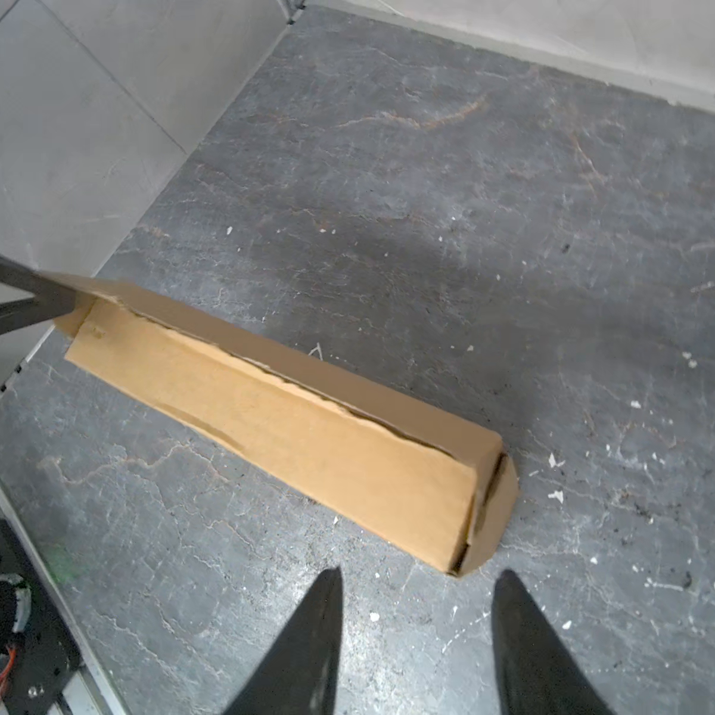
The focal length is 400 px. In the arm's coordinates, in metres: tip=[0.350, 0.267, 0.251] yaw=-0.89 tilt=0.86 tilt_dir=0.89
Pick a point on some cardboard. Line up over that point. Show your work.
Cardboard: pixel (333, 455)
Spot straight below the gripper: (455, 561)
Gap right in the picture ≈ -0.053 m
Gap up in the picture ≈ 0.041 m
Picture right, in the arm's axes = (cos(yaw), sin(yaw)) = (cos(-0.89), sin(-0.89)) = (0.629, -0.777)
Picture up, in the arm's axes = (-sin(yaw), cos(yaw)) = (0.777, 0.629)
Move = gap right · picture right + gap up · picture up = -0.053 · (0.629, -0.777) + 0.041 · (0.777, 0.629) = (-0.001, 0.067) m
Goal = tip + move = (0.350, 0.267) + (-0.001, 0.067) = (0.349, 0.334) m
Distance to move = √((-0.001)² + 0.067²) = 0.067 m
Lined up before the move (within 0.02 m)? 0.067 ≥ 0.02, so no
